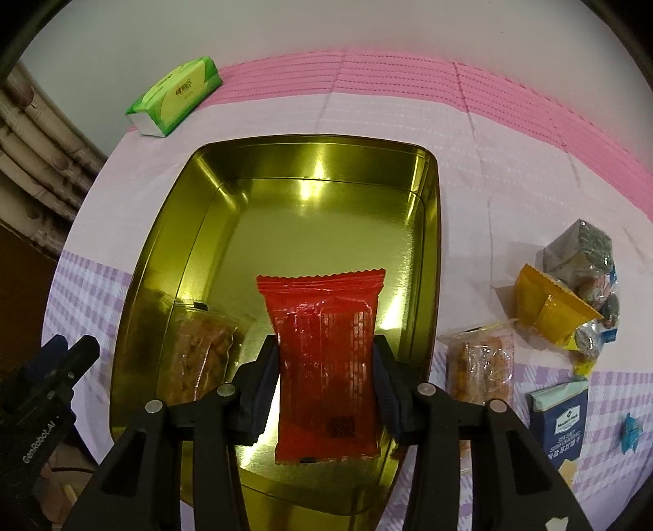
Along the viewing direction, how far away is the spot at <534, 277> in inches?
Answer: Somewhere near 4.2 inches.
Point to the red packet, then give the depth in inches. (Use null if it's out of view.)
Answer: <325, 359>, 4.3 inches
